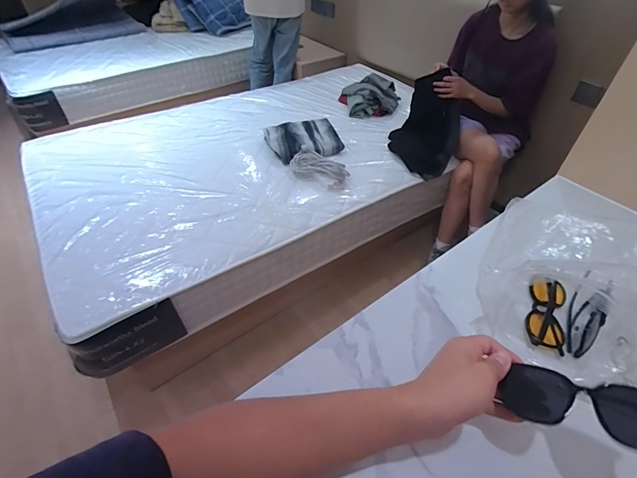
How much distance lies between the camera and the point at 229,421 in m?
0.32

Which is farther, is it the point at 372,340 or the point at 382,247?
the point at 382,247

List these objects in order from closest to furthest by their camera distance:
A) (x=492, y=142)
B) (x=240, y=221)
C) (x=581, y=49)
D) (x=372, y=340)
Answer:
1. (x=372, y=340)
2. (x=240, y=221)
3. (x=492, y=142)
4. (x=581, y=49)

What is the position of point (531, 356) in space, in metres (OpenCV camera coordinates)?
(0.275, 0.152, 0.450)

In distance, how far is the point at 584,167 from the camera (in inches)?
28.26

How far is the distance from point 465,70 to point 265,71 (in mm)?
1454

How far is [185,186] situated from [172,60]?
1497 mm

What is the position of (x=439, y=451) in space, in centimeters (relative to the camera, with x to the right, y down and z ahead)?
(12.9, 22.6, 37.1)

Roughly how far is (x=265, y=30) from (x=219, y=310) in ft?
6.42

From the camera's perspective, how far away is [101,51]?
7.514 feet

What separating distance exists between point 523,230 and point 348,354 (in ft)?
1.26

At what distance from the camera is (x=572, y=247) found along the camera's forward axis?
1.834ft

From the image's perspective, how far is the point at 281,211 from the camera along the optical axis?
1293 millimetres

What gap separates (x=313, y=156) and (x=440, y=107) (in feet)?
2.02

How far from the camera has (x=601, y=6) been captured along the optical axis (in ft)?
4.97

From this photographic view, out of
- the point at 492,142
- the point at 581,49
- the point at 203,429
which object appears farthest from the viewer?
the point at 581,49

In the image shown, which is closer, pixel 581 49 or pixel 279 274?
pixel 279 274

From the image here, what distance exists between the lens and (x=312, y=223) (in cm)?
126.1

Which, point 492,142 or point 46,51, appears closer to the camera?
point 492,142

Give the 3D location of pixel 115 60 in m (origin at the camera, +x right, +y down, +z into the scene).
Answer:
(-1.375, -1.206, 2.359)

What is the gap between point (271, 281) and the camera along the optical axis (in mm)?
1283

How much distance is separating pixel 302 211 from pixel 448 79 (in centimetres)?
87.1

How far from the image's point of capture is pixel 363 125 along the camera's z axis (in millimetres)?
1768
